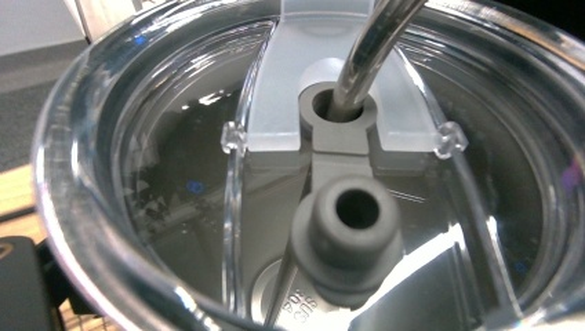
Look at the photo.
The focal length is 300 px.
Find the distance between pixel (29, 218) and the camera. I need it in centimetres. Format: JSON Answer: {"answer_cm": 24.9}
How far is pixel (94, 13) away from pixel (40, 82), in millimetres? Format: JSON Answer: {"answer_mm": 557}
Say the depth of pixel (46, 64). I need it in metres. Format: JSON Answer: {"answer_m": 1.380}
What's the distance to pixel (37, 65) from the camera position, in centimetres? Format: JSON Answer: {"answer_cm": 137.3}
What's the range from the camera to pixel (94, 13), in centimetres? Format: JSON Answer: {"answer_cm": 162.1}
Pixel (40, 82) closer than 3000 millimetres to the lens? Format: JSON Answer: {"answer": true}
